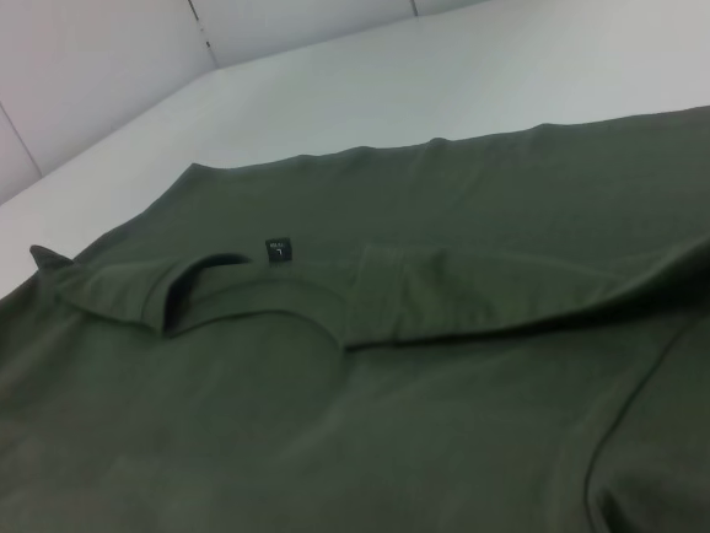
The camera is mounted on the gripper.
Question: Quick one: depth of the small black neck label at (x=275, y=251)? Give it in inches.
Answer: 19.8 inches

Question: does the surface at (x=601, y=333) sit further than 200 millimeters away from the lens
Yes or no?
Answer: Yes

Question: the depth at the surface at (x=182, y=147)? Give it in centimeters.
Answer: 87.3 centimeters

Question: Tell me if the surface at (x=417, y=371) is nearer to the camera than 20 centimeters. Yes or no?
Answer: No

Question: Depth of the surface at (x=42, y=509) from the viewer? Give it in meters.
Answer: 0.341 meters

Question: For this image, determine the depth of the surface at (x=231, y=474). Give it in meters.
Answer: 0.314 meters

